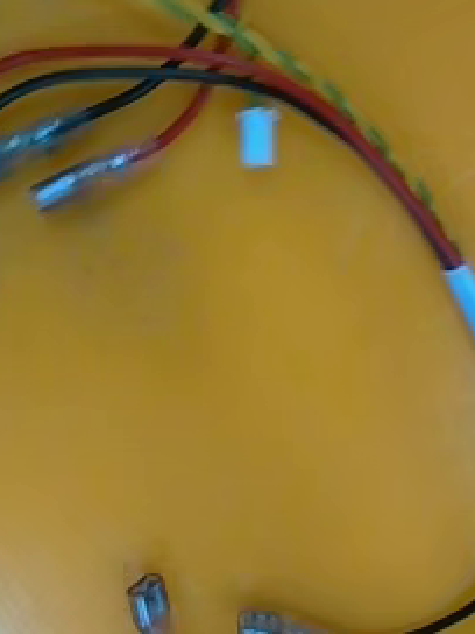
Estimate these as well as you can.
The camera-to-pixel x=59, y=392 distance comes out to 6.4 inches.
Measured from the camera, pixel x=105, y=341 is 6.3 inches away.
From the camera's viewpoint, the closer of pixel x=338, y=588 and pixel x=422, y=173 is pixel x=422, y=173.
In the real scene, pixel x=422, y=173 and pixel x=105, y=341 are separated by 2.4 inches, point to point.
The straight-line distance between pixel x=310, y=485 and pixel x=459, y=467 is 1.1 inches.
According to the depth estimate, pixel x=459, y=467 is 6.5 inches from the camera.
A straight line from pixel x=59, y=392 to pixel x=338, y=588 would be 2.5 inches long.
